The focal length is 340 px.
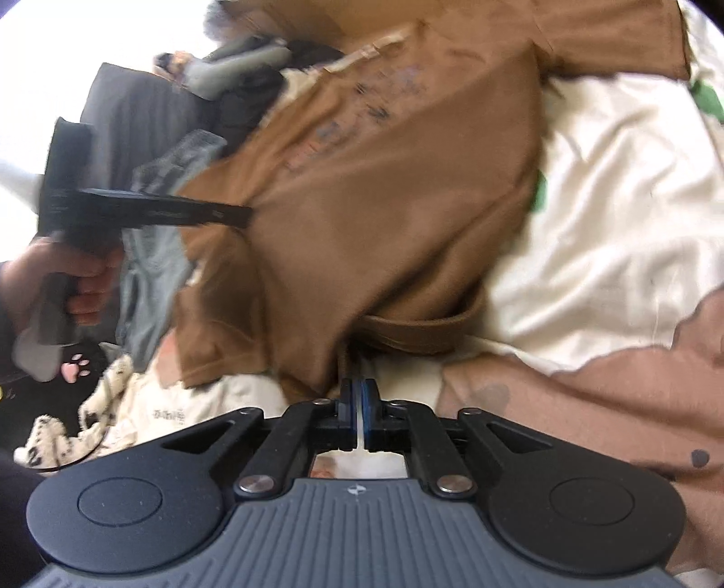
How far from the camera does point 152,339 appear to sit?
0.516m

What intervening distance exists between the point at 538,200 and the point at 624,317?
9.3 centimetres

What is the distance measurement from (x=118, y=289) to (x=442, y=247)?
80.3 centimetres

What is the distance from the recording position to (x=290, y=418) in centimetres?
8.5

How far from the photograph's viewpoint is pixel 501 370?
16.0 centimetres

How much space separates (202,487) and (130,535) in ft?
0.061

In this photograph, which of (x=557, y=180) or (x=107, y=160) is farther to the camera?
(x=107, y=160)

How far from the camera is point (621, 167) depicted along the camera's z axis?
148 mm

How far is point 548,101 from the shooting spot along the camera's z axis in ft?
0.654

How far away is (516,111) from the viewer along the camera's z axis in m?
0.195

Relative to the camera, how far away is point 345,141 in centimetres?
30.8

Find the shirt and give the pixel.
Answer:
[362,217]

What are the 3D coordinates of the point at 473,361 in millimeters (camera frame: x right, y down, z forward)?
(61, 30, 173)

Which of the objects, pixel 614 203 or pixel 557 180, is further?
pixel 557 180

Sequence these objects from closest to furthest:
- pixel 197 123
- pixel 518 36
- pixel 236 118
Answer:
pixel 518 36
pixel 236 118
pixel 197 123

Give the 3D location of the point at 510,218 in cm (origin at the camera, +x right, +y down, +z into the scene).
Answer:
(8.8, -5.1, 17.9)

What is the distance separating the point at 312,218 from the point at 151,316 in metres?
0.469

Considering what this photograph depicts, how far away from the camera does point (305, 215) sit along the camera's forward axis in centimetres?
23.2
